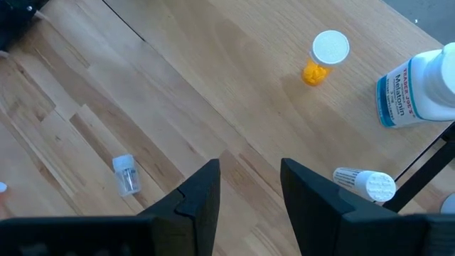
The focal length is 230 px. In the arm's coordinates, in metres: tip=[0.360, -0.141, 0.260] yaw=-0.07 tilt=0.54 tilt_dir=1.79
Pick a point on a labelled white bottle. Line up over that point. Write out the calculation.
Labelled white bottle: at (419, 89)
Going straight down, the gripper lands at: (266, 165)
Gap right in the picture ≈ 0.110 m
Gap up in the picture ≈ 0.052 m
Picture right, in the arm's axes = (cos(yaw), sin(yaw)) = (cos(-0.07), sin(-0.07)) = (0.998, -0.070)
Picture up, in the arm's axes = (-sin(yaw), cos(yaw)) = (0.070, 0.998)
Move = gap right · picture right + gap up · picture up = 0.110 · (0.998, -0.070) + 0.052 · (0.070, 0.998) = (0.113, 0.044) m
Target = tip + move = (0.360, -0.141) + (0.113, 0.044) = (0.473, -0.097) m
Length of the move = √(0.113² + 0.044²) = 0.121 m
Lined up already (within 0.02 m)? 0.121 ≥ 0.02, so no
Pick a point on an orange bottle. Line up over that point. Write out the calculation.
Orange bottle: at (323, 57)
Going straight down, the gripper lands at: (266, 165)
Gap right in the picture ≈ 0.049 m
Gap up in the picture ≈ 0.080 m
Picture right, in the arm's axes = (cos(yaw), sin(yaw)) = (cos(-0.07), sin(-0.07)) = (0.998, -0.070)
Picture up, in the arm's axes = (-sin(yaw), cos(yaw)) = (0.070, 0.998)
Move = gap right · picture right + gap up · picture up = 0.049 · (0.998, -0.070) + 0.080 · (0.070, 0.998) = (0.055, 0.076) m
Target = tip + move = (0.360, -0.141) + (0.055, 0.076) = (0.415, -0.065) m
Length of the move = √(0.055² + 0.076²) = 0.094 m
Lined up already (within 0.02 m)? 0.094 ≥ 0.02, so no
